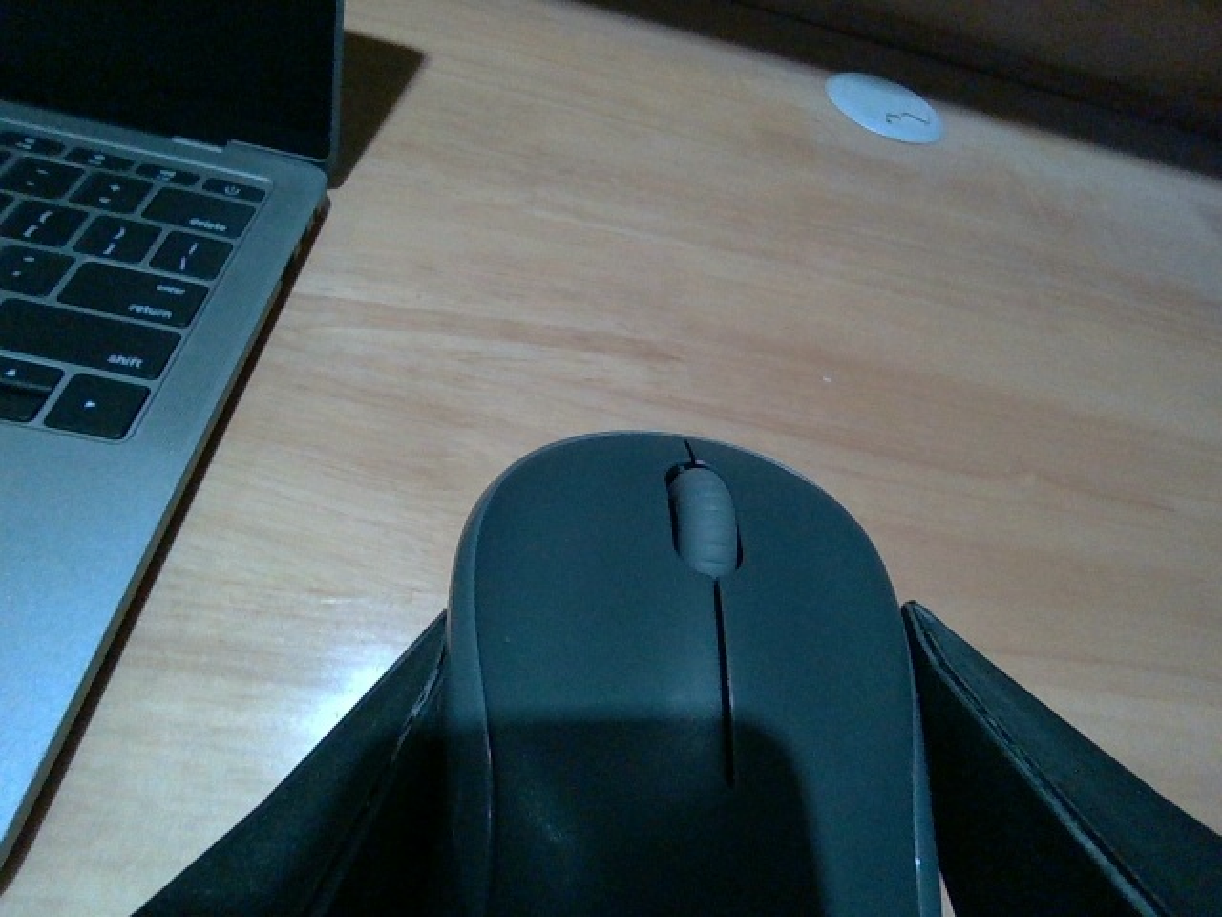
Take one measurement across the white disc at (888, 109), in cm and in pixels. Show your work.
Real span ≈ 6.7 cm
Opposite edges: (825, 88), (941, 127)
Span in the image = √((941 − 825)² + (127 − 88)²) = 122 px
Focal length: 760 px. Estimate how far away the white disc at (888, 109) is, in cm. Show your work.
Distance = focal length × real span / span in the image = 760 × 6.7 / 122 = 41.7 cm
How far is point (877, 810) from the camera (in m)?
0.08
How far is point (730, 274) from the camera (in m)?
0.29
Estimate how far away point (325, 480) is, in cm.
19.5
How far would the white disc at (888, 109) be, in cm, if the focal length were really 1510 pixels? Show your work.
Distance = focal length × real span / span in the image = 1510 × 6.7 / 122 = 82.9 cm
